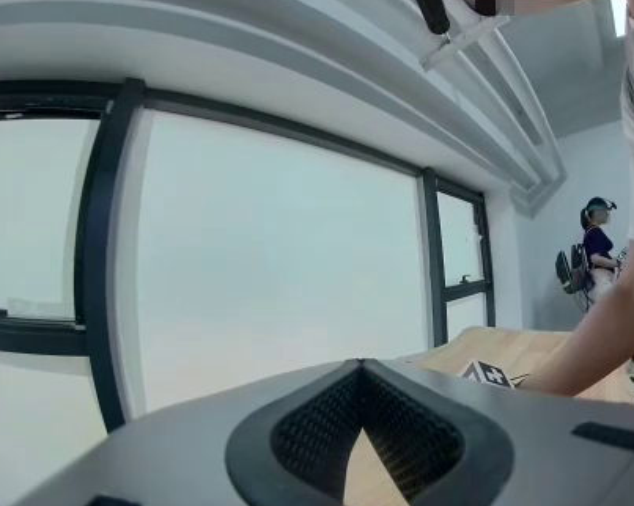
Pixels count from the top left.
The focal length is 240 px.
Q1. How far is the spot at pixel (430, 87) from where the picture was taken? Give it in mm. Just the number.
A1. 981

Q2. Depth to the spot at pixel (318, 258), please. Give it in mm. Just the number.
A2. 1100

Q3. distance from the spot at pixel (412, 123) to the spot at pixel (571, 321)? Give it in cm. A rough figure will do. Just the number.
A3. 285

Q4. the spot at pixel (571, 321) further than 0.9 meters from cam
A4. Yes

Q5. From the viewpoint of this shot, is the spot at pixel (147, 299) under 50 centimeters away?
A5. No

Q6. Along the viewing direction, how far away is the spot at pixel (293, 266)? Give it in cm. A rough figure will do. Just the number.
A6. 104

